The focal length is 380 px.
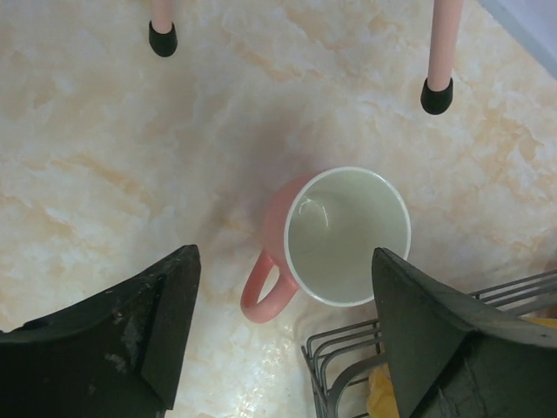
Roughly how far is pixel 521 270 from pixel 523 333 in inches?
15.04

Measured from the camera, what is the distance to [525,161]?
14.99 inches

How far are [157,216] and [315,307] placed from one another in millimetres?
152

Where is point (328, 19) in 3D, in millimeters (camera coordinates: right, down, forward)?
(43, -162, 320)

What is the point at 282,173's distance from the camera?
1.027ft

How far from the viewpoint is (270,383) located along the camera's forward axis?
316 mm

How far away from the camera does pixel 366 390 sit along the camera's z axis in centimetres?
34.0

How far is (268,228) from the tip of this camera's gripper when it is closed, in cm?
10.8

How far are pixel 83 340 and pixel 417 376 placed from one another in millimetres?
80

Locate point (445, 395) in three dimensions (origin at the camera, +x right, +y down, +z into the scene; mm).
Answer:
(36, 40, 80)

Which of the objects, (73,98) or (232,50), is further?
(232,50)

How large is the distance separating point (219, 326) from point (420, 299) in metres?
0.24

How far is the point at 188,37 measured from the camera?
29.0 cm

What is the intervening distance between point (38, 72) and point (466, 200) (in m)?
0.38

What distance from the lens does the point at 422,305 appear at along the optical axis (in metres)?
0.09

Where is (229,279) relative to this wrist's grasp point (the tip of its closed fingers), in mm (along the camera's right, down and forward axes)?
(-41, 38, 155)

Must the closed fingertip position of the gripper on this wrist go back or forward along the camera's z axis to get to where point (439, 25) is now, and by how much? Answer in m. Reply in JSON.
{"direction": "forward", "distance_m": 0.040}

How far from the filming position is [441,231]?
356 mm

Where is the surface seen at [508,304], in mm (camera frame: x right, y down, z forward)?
(233, 97, 375)

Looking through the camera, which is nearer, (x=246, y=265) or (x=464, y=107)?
(x=246, y=265)

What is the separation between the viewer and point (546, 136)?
1.272 feet

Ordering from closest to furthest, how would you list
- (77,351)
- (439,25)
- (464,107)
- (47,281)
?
(77,351) → (439,25) → (47,281) → (464,107)

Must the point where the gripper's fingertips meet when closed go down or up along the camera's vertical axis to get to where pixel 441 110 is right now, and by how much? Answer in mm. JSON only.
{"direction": "up", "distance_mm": 85}

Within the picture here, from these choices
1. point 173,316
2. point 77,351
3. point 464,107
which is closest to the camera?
point 77,351

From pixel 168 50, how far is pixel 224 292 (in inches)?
7.45

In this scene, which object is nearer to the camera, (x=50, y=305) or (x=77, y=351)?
(x=77, y=351)

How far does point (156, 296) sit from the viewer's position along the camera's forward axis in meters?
0.10
